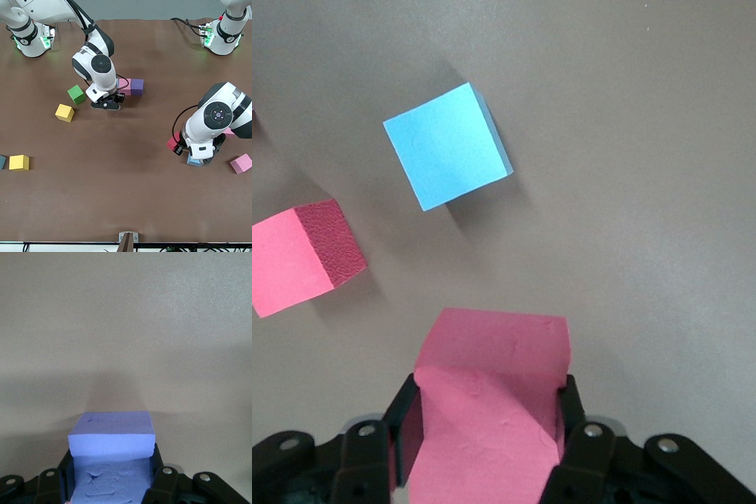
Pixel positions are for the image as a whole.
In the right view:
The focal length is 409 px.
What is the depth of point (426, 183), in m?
0.255
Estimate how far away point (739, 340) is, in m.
0.335
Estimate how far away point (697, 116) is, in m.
0.296
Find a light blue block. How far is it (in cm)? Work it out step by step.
Pixel: (448, 146)
Opposite edges: (428, 102), (470, 191)
Size in the image = sqrt((470 - 428)^2 + (191 - 102)^2) = 98 px
Real size: about 5.8 cm
Distance from the camera = focal length * real size / size in the image = 409 * 5.8 / 98 = 24.2 cm
